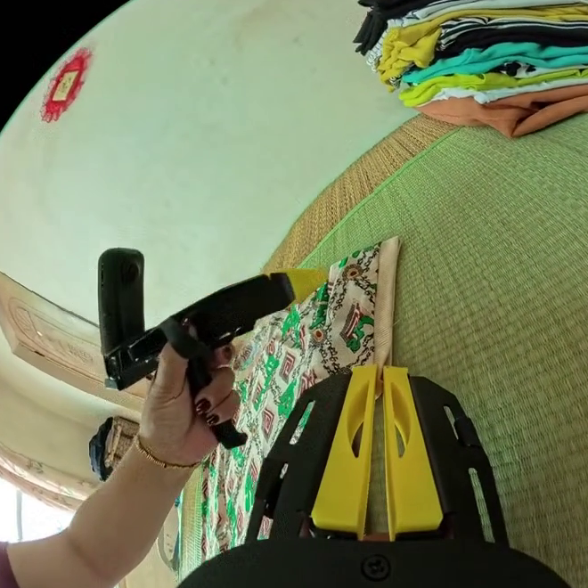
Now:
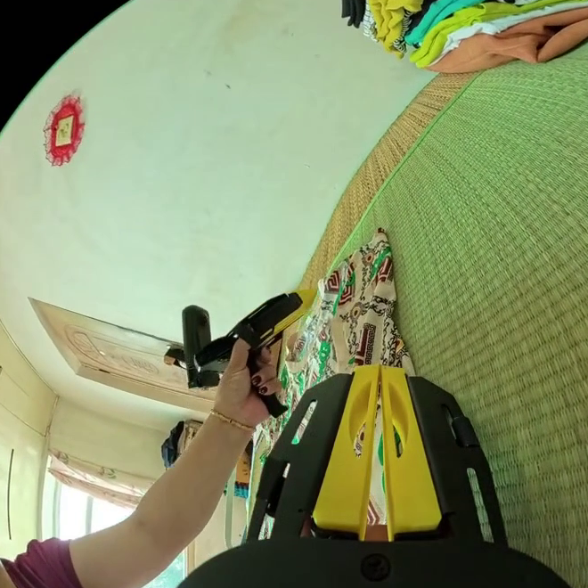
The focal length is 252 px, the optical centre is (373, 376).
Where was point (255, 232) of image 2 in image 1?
[213, 233]
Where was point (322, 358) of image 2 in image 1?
[269, 371]
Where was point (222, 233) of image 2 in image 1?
[180, 228]
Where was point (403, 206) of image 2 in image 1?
[362, 244]
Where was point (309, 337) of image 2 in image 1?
[256, 346]
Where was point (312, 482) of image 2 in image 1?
on the gripper
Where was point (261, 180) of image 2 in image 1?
[230, 182]
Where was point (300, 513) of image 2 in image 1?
on the gripper
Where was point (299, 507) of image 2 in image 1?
on the gripper
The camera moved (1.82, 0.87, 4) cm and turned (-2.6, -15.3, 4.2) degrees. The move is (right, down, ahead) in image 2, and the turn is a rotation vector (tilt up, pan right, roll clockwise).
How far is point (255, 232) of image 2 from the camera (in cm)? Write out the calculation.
In image 1: (213, 233)
Lens distortion: too large to triangulate
Estimated depth ≈ 65.8 cm
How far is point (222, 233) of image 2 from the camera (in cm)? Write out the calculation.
In image 1: (180, 228)
Lens distortion: too large to triangulate
Estimated depth ≈ 63.9 cm
